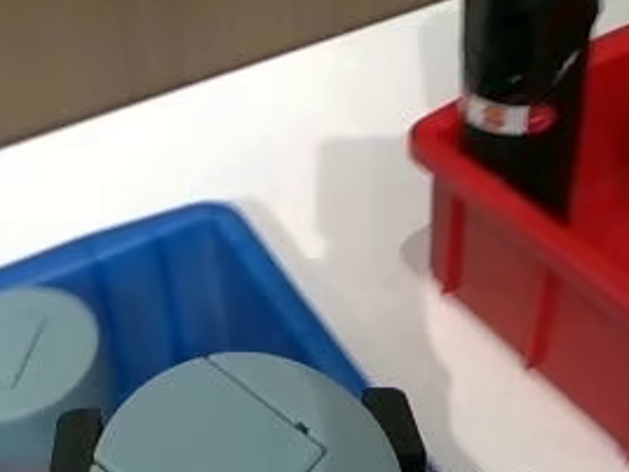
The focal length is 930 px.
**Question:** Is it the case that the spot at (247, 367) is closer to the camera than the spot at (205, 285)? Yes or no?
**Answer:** Yes.

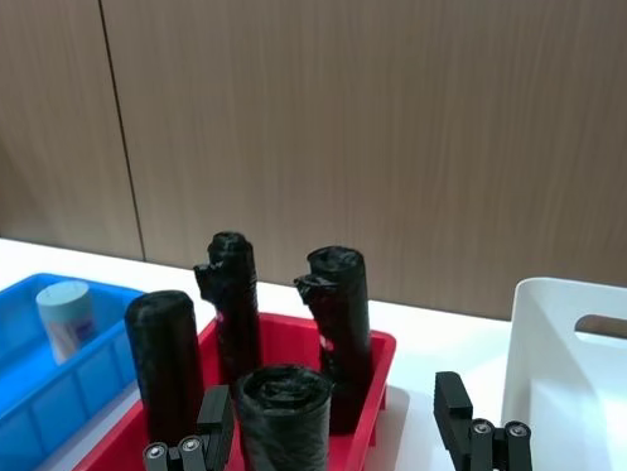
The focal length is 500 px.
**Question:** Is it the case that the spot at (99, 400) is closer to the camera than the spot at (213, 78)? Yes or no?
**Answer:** Yes.

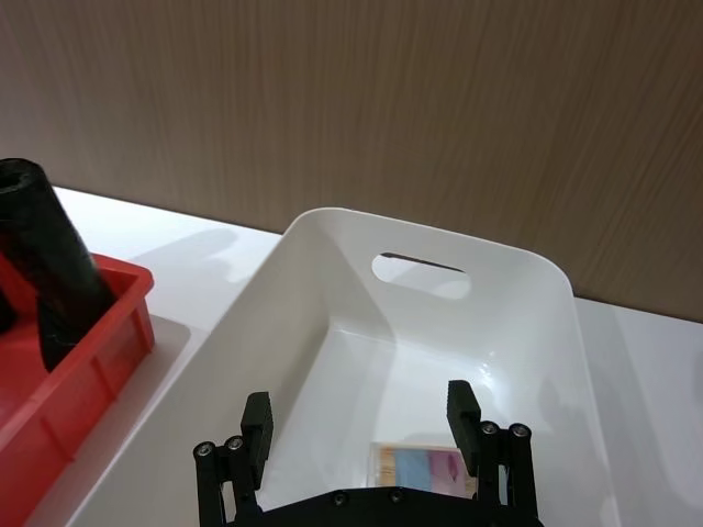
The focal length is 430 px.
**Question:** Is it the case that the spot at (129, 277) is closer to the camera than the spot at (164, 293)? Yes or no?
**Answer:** Yes.

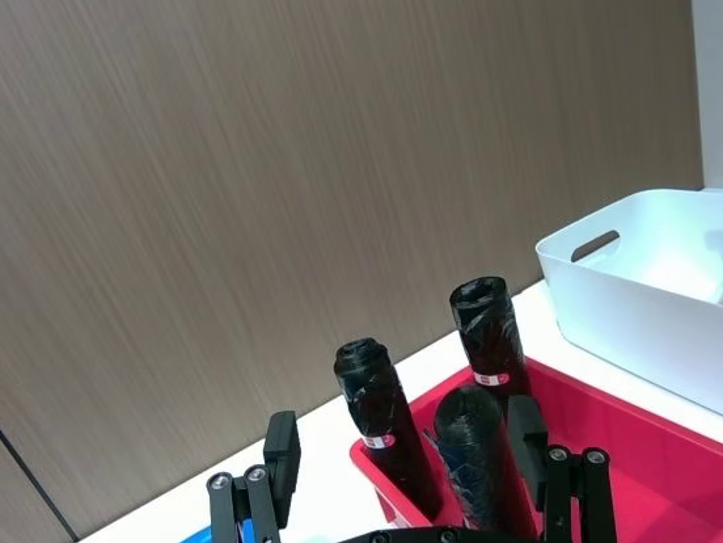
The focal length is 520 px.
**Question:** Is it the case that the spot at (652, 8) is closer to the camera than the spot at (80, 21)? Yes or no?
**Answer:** No.

